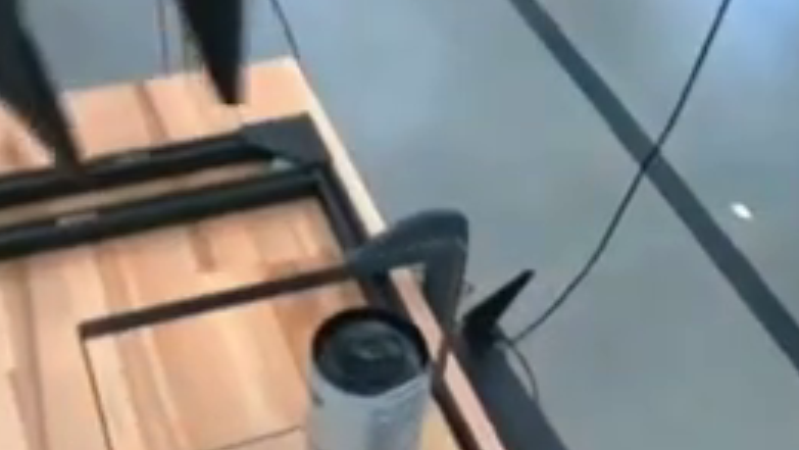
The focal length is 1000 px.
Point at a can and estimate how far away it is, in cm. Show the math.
Pixel: (368, 347)
Opposite edges: (307, 435), (417, 440)
Size in the image = sqrt((417 - 307)^2 + (440 - 435)^2) = 110 px
Physical size ≈ 5.2 cm
Depth = focal length * physical size / size in the image = 1000 * 5.2 / 110 = 47.3 cm
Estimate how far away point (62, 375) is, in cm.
67.5
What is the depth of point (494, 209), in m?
2.07
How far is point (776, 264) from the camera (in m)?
2.06
